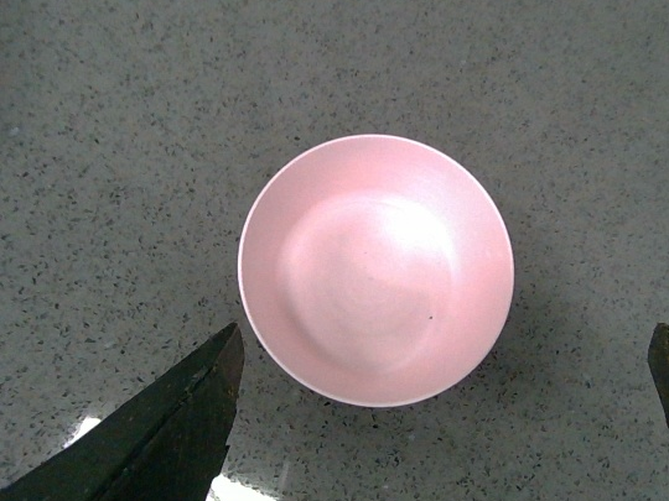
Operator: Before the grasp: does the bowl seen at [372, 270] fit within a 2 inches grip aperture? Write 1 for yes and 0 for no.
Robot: 0
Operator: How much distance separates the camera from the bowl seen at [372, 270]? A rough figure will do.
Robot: 10 inches
